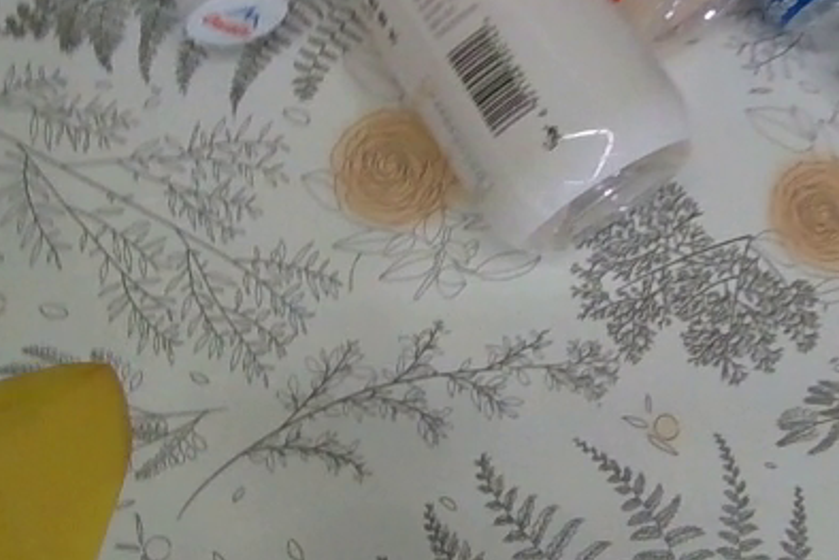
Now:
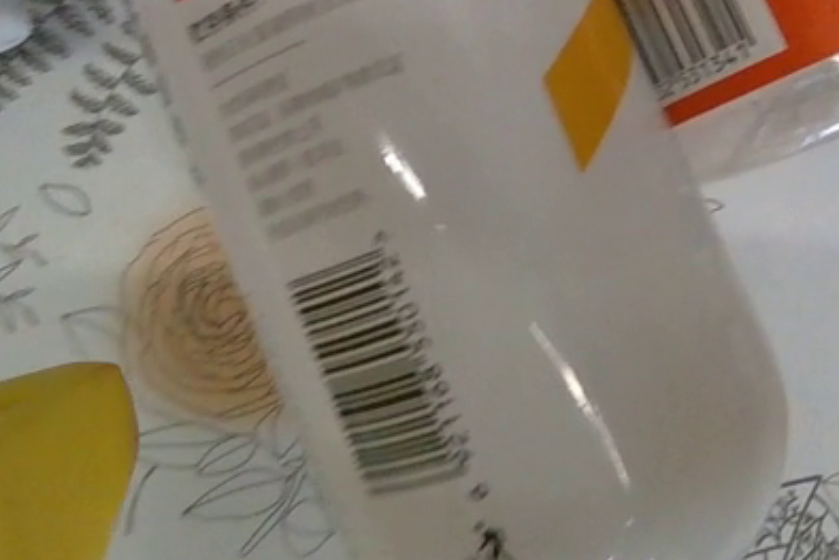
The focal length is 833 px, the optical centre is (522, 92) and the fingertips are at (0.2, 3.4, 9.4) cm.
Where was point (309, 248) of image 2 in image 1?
[455, 35]
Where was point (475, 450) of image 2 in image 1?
[539, 96]
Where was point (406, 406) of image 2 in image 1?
[506, 86]
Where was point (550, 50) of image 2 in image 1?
out of view
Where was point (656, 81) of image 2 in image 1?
out of view
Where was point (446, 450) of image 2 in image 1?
[526, 99]
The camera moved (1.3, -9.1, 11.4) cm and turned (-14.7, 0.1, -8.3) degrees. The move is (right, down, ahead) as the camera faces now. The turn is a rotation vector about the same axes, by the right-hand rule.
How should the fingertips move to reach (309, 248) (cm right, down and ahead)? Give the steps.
Same point in image 1: (455, 35)
Lens distortion: small
Without the rotation = (455, 35) rotated by (14.7, -0.1, 8.3) degrees = (475, -198)
Shift in y = -198 - 248 = -446 px
Pixels from centre = -198 - 92 = -290 px
Depth = (focal length * move down - pixels from centre * move ahead) / shift = (833 * (-9.1) - (-290) * 11.4) / (-446) = (-7580.3 - (-3306)) / (-446) = -4274.3 / (-446) = 9.6 cm
Right of the camera = (x - centre x) * depth / focal length = (309 - 522) * 9.6 / 833 = -2.5 cm
Down from the camera = (y - centre y) * depth / focal length = (248 - 92) * 9.6 / 833 = 1.8 cm
From the fingertips = (right, down, depth) - fingertips = (-2.5, 1.8, 9.6) - (0.2, 3.4, 9.4) = (-2.7, -1.6, 0.2) cm
Would closing now pinch that exact spot? maybe
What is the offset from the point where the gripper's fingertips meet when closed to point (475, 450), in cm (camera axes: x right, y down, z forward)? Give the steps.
Same point in image 1: (539, 96)
Lens distortion: small
Without the rotation = (539, 96) rotated by (14.7, -0.1, 8.3) degrees = (553, -119)
Shift in y = -119 - 450 = -569 px
Pixels from centre = -119 - 92 = -211 px
Depth = (focal length * move down - pixels from centre * move ahead) / shift = (833 * (-9.1) - (-211) * 11.4) / (-569) = (-7580.3 - (-2405.4)) / (-569) = -5174.9 / (-569) = 9.1 cm
Right of the camera = (x - centre x) * depth / focal length = (475 - 522) * 9.1 / 833 = -0.5 cm
Down from the camera = (y - centre y) * depth / focal length = (450 - 92) * 9.1 / 833 = 3.9 cm
From the fingertips = (right, down, depth) - fingertips = (-0.5, 3.9, 9.1) - (0.2, 3.4, 9.4) = (-0.7, 0.5, -0.3) cm
Would closing now pinch that exact spot? yes
